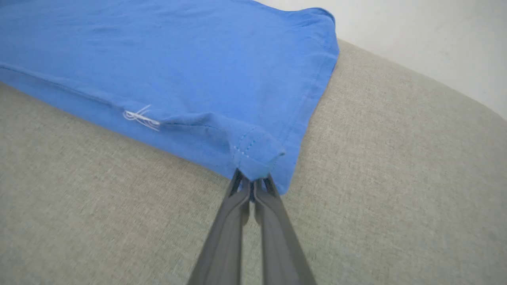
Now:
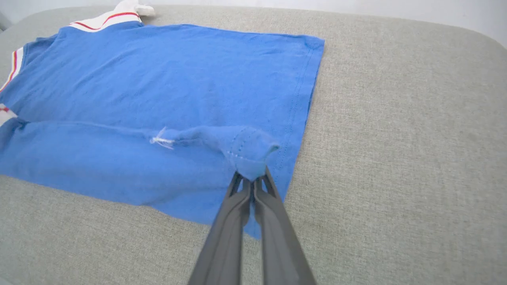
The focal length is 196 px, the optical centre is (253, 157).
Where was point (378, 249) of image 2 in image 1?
out of view
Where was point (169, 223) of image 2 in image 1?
[122, 269]
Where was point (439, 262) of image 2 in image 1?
out of view
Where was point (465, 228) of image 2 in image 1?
out of view
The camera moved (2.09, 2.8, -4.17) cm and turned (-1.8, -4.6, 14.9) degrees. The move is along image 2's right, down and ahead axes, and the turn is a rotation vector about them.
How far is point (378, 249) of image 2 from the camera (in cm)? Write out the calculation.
Same point in image 1: out of view, so can't triangulate
Depth ~ 15.0 cm
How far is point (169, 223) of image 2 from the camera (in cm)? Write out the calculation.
Same point in image 1: (122, 269)
Lens distortion: small
Corrected for the turn = (122, 269) rotated by (1.8, 4.6, -14.9) degrees = (175, 283)
Disparity in y = 283 - 223 = 60 px
Pixels from centre = 283 - 157 = 126 px
Depth = (focal length * move down - pixels from centre * move ahead) / disparity = (196 * 2.8 - 126 * (-4.17)) / 60 = (548.8 - (-525.42)) / 60 = 1074.22 / 60 = 17.9 cm
